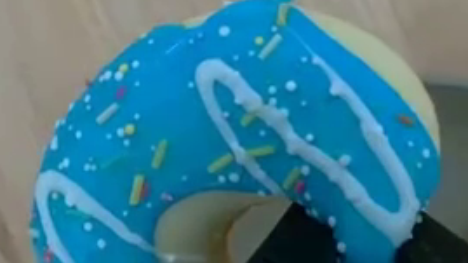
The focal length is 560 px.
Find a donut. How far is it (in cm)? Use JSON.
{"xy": [258, 105], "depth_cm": 8.3}
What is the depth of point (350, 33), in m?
0.09
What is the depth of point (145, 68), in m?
0.09
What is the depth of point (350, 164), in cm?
8.0
